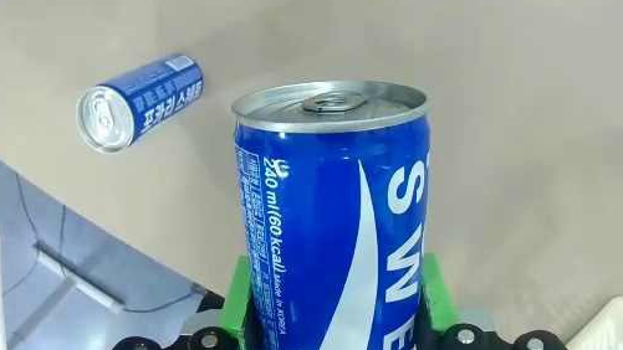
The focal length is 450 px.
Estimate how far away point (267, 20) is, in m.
0.384
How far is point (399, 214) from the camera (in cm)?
10.1
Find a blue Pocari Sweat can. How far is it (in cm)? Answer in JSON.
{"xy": [333, 152], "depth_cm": 9.3}
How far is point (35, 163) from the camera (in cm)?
49.7
